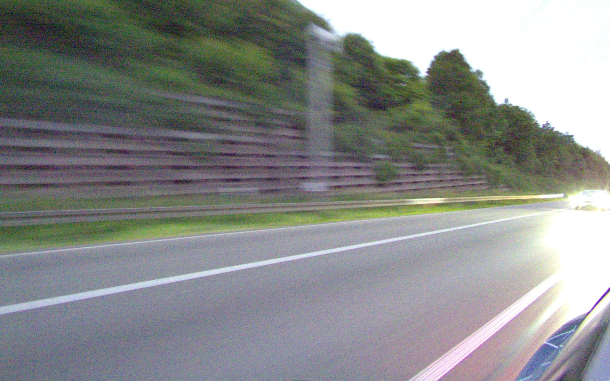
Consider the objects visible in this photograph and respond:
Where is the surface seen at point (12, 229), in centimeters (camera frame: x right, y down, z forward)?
(-748, 106, 818)

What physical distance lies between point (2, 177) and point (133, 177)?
3715 mm

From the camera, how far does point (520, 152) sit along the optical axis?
61340 millimetres

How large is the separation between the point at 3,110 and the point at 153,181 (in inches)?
198

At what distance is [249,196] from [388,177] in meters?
11.4

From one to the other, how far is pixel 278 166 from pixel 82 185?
8.99m

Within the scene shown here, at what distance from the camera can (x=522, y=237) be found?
928 centimetres

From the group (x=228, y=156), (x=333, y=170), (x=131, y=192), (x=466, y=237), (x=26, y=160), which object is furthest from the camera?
(x=333, y=170)

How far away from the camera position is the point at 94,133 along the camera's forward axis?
39.1 feet

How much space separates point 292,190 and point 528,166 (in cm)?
6474

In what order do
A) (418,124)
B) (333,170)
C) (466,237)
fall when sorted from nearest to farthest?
(466,237)
(333,170)
(418,124)

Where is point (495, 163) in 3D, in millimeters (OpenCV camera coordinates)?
(27927, -3286, 45358)

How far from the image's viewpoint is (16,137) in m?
10.3

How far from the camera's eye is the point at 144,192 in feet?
41.1

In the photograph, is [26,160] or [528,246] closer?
[528,246]

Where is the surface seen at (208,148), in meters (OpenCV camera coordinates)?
(-4.23, -1.68, 14.42)

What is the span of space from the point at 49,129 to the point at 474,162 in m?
35.6

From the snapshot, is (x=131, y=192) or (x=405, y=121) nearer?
(x=131, y=192)

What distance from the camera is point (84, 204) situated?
9947 millimetres

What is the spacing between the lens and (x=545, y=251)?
24.0 ft

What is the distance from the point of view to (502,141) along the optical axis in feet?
203

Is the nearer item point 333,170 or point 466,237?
point 466,237

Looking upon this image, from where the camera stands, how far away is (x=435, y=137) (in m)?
29.6
